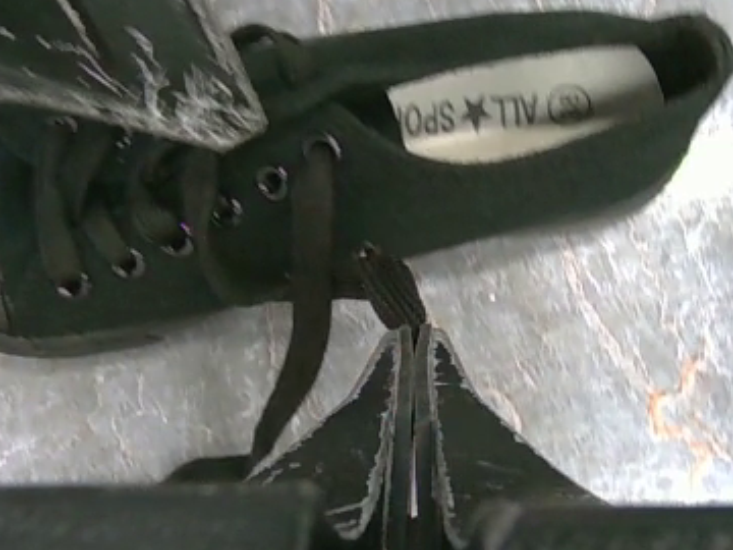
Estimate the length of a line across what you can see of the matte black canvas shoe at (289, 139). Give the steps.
True size ~ 7.6 cm
Edges: (285, 35), (299, 328)
Size in the image = sqrt((299 - 285)**2 + (328 - 35)**2) = 293 px
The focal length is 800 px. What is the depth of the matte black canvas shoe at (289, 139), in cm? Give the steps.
Distance from the camera = focal length * true size / size in the image = 800 * 7.6 / 293 = 20.8 cm
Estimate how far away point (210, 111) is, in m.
0.17
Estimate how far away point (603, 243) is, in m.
0.25
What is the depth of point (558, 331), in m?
0.25
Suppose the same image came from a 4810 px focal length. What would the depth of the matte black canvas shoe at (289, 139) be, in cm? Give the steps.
Distance from the camera = focal length * true size / size in the image = 4810 * 7.6 / 293 = 124.8 cm
